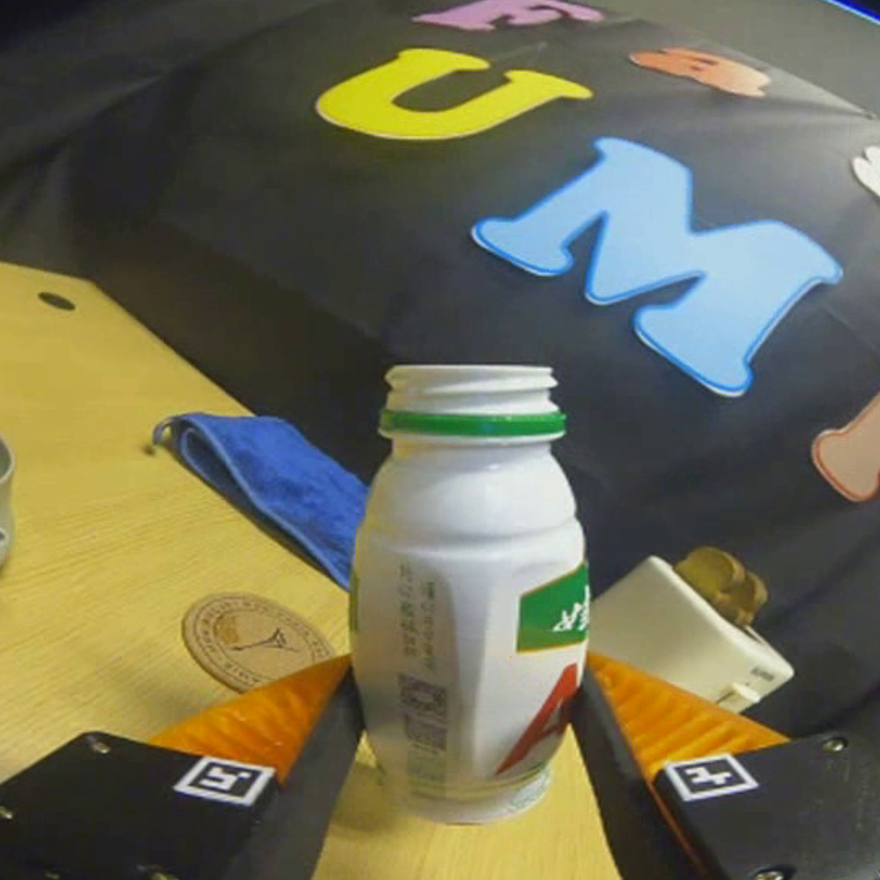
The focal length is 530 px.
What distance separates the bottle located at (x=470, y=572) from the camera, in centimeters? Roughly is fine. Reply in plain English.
The bottle located at (x=470, y=572) sits 10 cm from the camera.

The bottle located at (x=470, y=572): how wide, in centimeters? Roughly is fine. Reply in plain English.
The estimated width of the bottle located at (x=470, y=572) is 5 cm.

